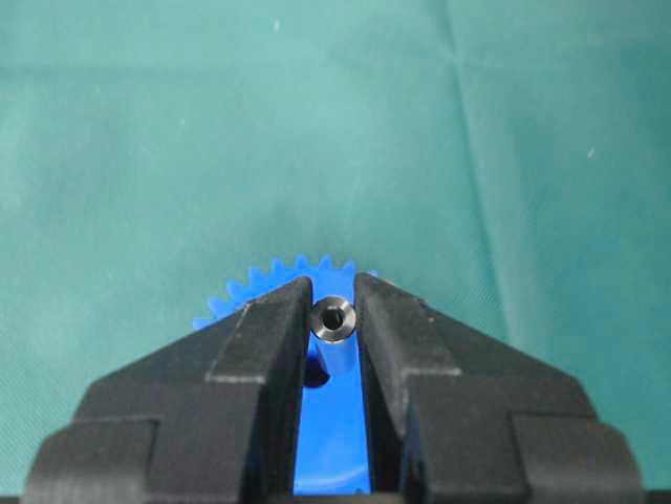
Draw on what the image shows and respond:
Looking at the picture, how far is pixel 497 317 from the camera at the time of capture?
227 millimetres

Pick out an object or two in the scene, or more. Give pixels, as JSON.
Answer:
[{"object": "gear", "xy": [336, 441]}, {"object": "shaft", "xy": [332, 317]}]

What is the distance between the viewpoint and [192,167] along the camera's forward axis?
237mm

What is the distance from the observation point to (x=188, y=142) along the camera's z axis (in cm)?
23.9

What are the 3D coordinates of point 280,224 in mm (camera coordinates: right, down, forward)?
(-17, -13, 233)

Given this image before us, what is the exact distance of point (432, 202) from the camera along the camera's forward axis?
0.778 feet

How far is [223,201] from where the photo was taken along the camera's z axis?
0.234m

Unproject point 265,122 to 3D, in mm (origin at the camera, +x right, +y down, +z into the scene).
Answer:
(-23, -50, 243)

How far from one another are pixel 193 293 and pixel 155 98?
2.86 inches

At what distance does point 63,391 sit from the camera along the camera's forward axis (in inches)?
8.77

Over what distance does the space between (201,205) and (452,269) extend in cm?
8.8

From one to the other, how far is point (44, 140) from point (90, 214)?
3.2 cm

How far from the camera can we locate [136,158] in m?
0.238

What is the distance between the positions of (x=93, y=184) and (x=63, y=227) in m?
0.018

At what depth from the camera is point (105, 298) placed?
22.8 centimetres
